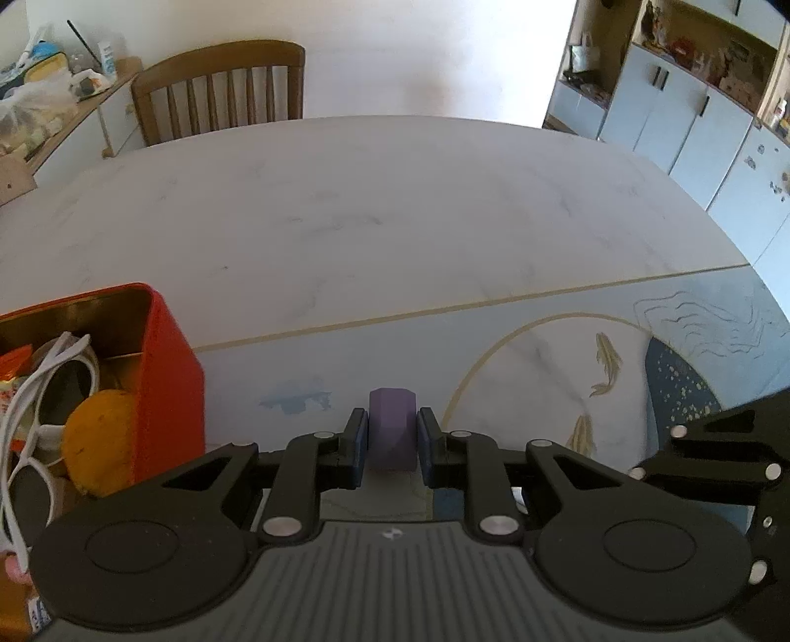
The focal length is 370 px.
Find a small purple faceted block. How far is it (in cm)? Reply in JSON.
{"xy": [392, 427], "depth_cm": 14.3}
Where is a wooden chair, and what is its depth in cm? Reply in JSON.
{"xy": [220, 58], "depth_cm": 65.4}
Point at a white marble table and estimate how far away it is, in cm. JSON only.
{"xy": [395, 208], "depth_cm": 27.9}
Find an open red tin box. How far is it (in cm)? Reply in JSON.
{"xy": [171, 376], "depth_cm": 13.5}
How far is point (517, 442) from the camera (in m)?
0.18
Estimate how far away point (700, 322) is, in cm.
24.6
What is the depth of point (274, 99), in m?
0.79
